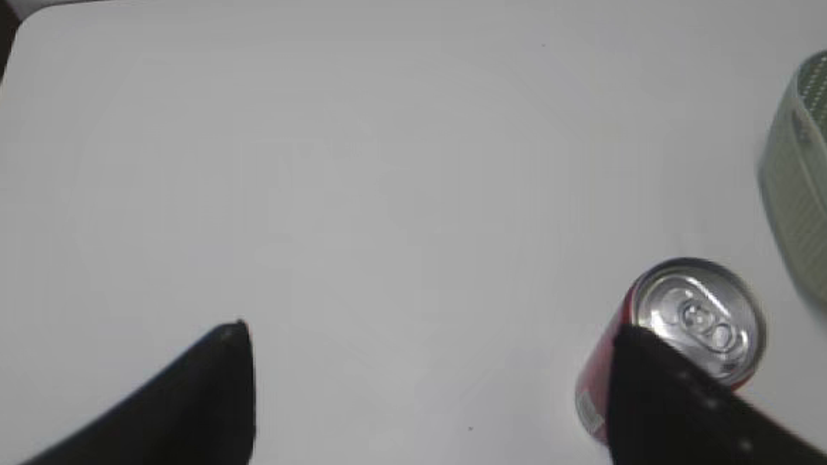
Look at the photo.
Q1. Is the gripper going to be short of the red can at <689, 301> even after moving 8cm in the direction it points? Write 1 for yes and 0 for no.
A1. 1

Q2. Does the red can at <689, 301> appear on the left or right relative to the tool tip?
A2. right

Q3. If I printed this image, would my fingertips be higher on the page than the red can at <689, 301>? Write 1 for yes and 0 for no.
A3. 0

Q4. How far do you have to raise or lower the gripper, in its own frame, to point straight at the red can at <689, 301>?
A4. down: 7.8cm

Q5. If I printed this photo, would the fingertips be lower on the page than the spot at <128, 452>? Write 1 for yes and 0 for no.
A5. 0

